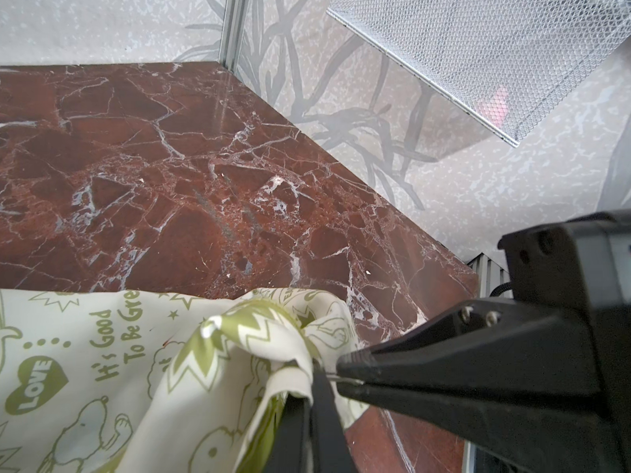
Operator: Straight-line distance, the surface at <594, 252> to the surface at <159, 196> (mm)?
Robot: about 365 mm
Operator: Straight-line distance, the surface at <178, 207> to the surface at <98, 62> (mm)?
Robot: about 350 mm
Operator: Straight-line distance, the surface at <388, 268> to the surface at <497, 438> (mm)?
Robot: about 338 mm
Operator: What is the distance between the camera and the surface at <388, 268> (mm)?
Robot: about 415 mm
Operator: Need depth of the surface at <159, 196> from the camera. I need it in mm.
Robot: about 318 mm
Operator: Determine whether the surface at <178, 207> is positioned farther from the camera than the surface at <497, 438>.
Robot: yes
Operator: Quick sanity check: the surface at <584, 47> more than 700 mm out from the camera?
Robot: no
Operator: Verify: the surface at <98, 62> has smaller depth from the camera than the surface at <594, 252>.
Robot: no
